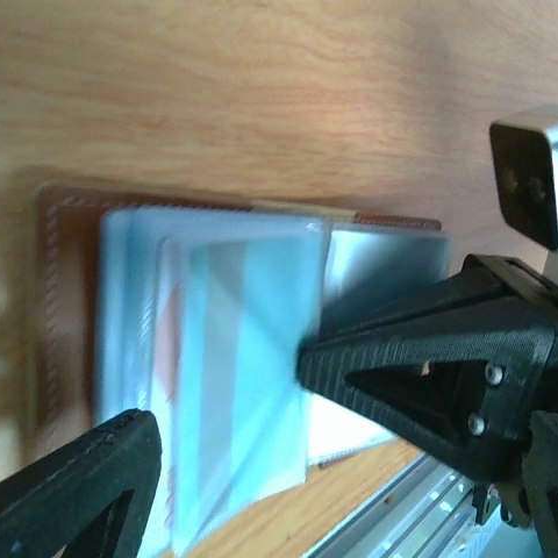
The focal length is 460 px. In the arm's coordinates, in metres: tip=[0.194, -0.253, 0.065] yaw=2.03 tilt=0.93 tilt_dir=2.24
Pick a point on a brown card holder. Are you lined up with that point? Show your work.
Brown card holder: pixel (69, 209)
Going straight down, the gripper lands at: (208, 371)
Error right in the image ~ -0.024 m
Error up in the image ~ 0.044 m
Image right, in the arm's axes = (cos(yaw), sin(yaw)) = (cos(2.03), sin(2.03)) = (-0.443, 0.896)
Image up, in the arm's axes = (-sin(yaw), cos(yaw)) = (-0.896, -0.443)
Move = error right * image right + error up * image up = -0.024 * (-0.443, 0.896) + 0.044 * (-0.896, -0.443) = (-0.029, -0.041) m
New position = tip + move = (0.194, -0.253) + (-0.029, -0.041) = (0.165, -0.294) m
Length of the move = sqrt((-0.029)**2 + (-0.041)**2) = 0.050 m
Lined up (within 0.02 m)? 0.050 >= 0.02, so no
